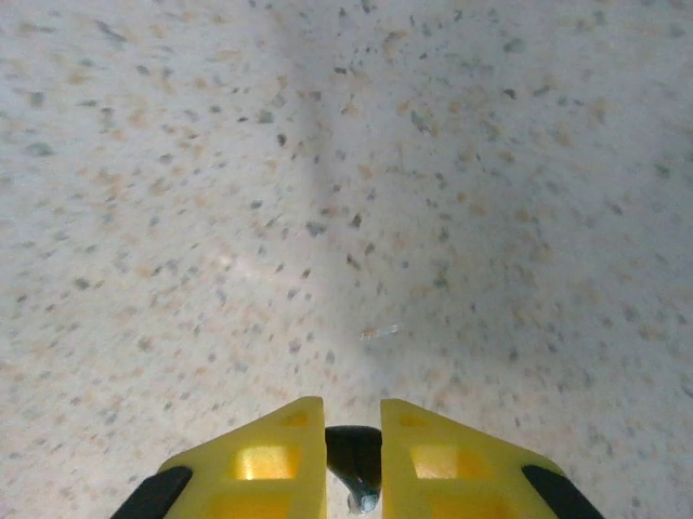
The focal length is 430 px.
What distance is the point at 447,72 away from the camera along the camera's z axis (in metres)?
0.081

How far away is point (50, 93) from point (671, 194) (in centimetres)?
13.6

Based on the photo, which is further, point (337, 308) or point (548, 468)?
point (337, 308)

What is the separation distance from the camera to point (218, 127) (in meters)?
0.093

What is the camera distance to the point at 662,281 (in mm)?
90

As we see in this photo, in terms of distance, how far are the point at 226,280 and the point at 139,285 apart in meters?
0.026

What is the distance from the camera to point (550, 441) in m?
0.111

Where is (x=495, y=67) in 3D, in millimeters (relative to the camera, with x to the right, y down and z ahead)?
(28, -37, 79)

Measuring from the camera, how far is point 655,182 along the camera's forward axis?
0.270 ft

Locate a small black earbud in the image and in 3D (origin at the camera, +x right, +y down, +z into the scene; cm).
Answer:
[354,456], at (0.1, 4.1, 9.0)

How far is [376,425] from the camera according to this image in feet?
0.392

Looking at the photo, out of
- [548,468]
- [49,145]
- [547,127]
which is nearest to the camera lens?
[548,468]

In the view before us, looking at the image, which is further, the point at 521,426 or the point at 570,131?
the point at 521,426

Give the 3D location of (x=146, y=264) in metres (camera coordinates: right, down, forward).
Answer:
(-0.053, 0.000, 0.111)

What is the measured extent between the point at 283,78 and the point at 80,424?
0.436 ft

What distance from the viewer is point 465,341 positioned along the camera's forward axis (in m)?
0.104

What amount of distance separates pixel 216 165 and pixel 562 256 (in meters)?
0.080

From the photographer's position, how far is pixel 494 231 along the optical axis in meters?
0.092
